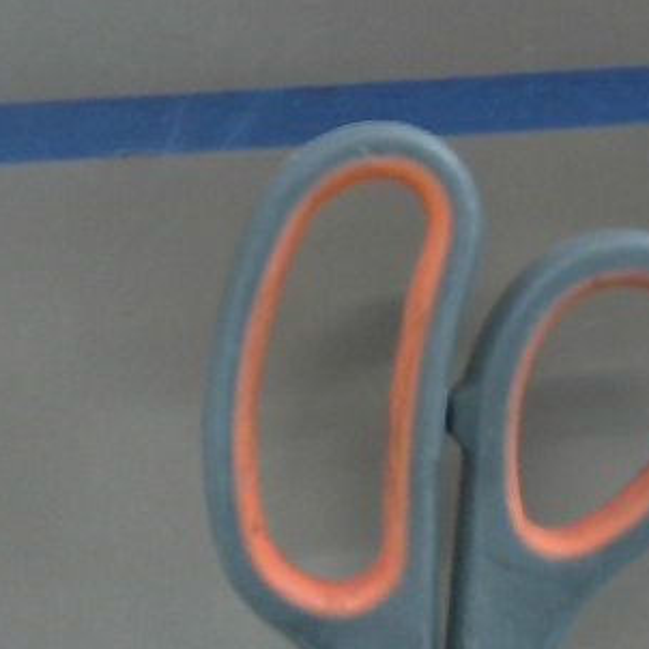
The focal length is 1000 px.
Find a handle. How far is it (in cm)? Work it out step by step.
Position in the image: (366, 626)
Edge pixels: (208, 466), (434, 486)
Apparent size = sqrt((434 - 208)^2 + (486 - 466)^2) = 227 px
Actual size: about 3.3 cm
Distance = focal length * actual size / apparent size = 1000 * 3.3 / 227 = 14.5 cm
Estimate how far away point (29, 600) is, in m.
0.18
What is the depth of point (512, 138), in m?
0.18
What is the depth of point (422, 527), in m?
0.14
